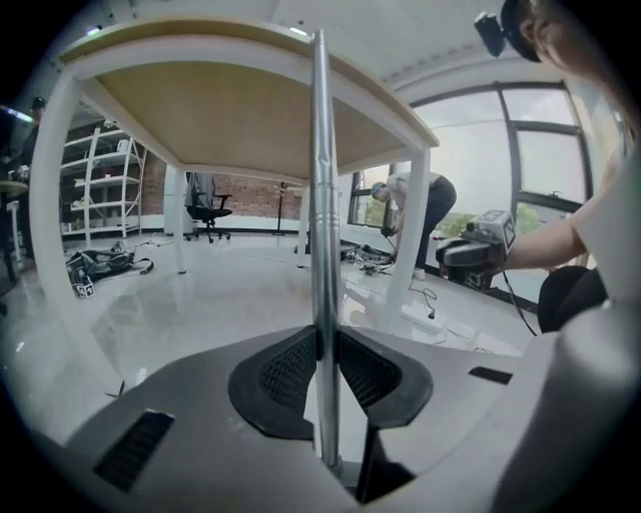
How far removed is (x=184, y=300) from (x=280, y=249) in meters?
1.275

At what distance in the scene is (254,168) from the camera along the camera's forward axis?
35.05 inches

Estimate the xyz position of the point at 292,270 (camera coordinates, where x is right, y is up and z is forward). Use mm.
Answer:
(-238, -125, 1180)

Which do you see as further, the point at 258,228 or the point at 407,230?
the point at 258,228

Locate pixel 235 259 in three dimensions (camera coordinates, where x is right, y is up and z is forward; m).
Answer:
(-0.782, -0.043, 1.250)

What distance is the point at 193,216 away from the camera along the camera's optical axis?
65.87 inches

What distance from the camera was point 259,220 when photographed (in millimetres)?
3190

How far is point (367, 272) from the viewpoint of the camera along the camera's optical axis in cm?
125.3

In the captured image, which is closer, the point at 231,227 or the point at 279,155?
the point at 279,155

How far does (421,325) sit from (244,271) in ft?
3.697

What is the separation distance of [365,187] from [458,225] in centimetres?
183.9

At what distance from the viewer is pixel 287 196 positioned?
339.0cm

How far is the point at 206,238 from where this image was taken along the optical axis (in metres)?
1.948

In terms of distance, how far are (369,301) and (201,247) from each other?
1.792 meters

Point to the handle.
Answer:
(323, 201)

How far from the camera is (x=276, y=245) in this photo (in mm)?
2023

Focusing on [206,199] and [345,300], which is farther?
[206,199]

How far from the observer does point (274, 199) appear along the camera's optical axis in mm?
3253
